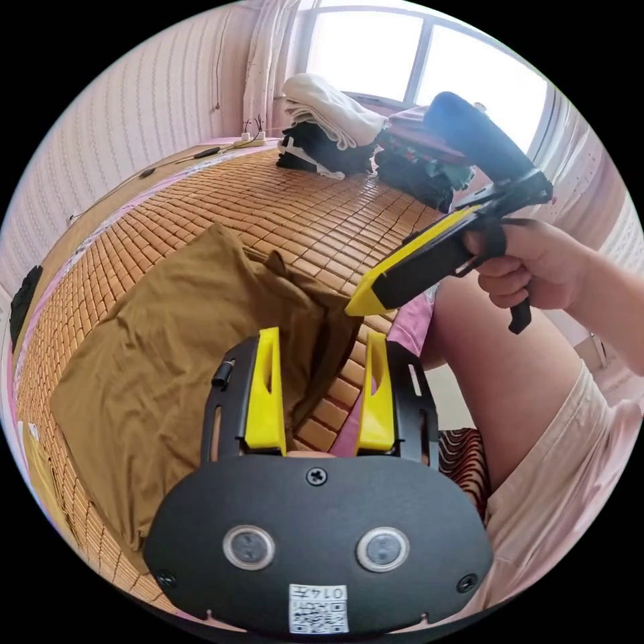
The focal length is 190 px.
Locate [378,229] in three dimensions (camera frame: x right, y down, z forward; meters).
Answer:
(0.103, -0.191, 0.328)

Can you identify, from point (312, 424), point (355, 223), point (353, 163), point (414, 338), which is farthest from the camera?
point (353, 163)

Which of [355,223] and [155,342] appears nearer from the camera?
[155,342]

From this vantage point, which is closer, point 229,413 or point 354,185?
point 229,413

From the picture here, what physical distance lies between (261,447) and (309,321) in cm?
13.3

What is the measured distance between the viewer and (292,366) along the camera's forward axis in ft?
0.573

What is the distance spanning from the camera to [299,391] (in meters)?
0.167

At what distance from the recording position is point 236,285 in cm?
20.5

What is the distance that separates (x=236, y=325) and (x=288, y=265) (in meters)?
0.115

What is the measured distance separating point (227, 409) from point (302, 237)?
28.2 cm

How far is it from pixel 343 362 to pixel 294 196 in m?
0.389

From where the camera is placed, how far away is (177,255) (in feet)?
0.714

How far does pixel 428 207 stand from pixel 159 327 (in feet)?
2.208

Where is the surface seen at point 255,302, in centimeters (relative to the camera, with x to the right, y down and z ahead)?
(-7.6, -2.8, 19.9)

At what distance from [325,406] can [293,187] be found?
48.8cm

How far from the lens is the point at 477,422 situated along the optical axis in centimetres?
19.2

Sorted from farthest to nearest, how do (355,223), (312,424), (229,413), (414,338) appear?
(355,223)
(414,338)
(312,424)
(229,413)

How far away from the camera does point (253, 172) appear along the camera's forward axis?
0.448m

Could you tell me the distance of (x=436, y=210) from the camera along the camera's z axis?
0.444 m

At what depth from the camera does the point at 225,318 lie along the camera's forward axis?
188mm

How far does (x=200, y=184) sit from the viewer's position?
15.71 inches

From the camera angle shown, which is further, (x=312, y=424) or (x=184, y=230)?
(x=184, y=230)

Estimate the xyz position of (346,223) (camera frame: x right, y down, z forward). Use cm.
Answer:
(4.1, -20.0, 32.4)
